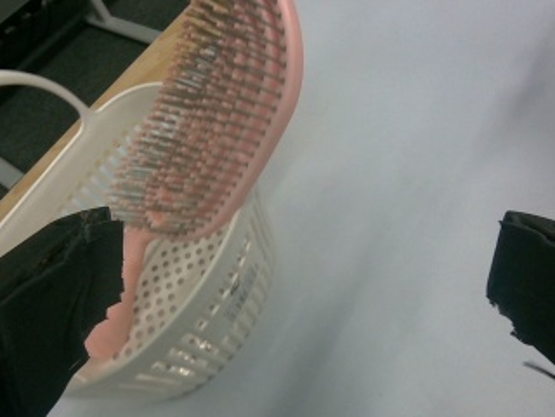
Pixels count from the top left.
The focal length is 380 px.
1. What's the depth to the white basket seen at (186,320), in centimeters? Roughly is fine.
~15 cm
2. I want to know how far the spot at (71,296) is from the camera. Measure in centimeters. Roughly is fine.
~7 cm
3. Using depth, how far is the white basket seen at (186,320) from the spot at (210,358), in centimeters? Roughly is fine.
~6 cm
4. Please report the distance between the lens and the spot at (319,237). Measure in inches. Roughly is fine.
~10 in
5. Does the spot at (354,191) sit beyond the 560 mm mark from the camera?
nope
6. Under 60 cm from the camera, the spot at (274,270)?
yep
